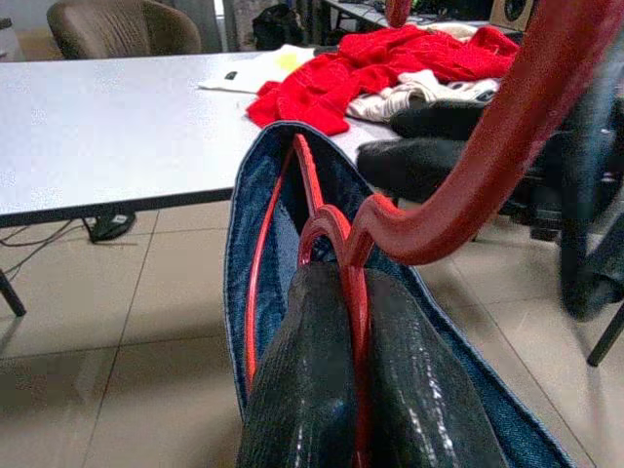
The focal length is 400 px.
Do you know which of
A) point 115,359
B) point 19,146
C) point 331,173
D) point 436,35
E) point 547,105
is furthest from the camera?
point 115,359

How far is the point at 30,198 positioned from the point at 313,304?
447 mm

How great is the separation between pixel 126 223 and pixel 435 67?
4.140 ft

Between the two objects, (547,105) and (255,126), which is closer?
(547,105)

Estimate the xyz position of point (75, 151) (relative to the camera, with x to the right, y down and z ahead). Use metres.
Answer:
(-0.308, -0.105, 0.495)

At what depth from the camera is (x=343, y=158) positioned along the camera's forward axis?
187 mm

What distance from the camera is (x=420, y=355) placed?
0.201 ft

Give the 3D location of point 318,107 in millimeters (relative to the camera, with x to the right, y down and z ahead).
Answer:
(1, -177, 552)

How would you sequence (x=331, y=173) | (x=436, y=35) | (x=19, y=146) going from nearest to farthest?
1. (x=331, y=173)
2. (x=19, y=146)
3. (x=436, y=35)

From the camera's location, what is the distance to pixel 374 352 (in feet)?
0.209

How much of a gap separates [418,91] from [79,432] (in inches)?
38.62

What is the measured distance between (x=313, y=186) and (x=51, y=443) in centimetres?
102.3

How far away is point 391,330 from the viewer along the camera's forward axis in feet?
0.214

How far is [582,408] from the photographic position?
95.7 cm

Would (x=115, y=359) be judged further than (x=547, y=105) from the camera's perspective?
Yes

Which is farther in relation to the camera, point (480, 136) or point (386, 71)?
point (386, 71)

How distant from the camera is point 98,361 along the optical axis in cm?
100.9

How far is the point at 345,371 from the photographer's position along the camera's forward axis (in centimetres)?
5.9

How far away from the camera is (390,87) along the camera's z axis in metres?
0.643

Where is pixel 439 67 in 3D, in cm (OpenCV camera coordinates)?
(20.6, -28.2, 66.4)

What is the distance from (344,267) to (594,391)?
121.2cm

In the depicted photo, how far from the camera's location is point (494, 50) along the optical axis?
726 millimetres

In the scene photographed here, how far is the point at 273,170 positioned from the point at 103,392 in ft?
3.223
